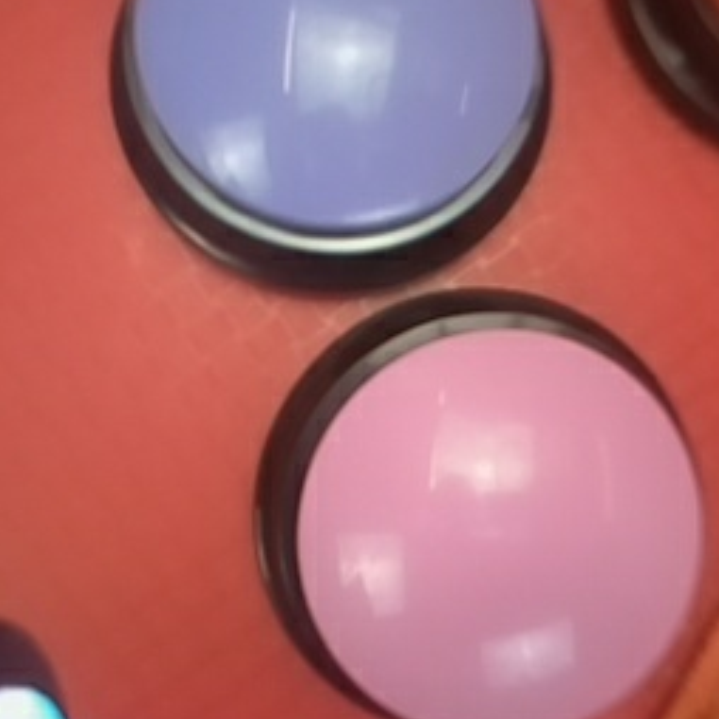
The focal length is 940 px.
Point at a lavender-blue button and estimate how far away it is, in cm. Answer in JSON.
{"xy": [326, 60], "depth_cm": 16.1}
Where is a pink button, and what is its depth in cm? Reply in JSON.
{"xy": [485, 556], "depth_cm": 15.8}
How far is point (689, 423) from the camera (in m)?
0.196
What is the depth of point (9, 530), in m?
0.183
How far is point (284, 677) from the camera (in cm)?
18.8
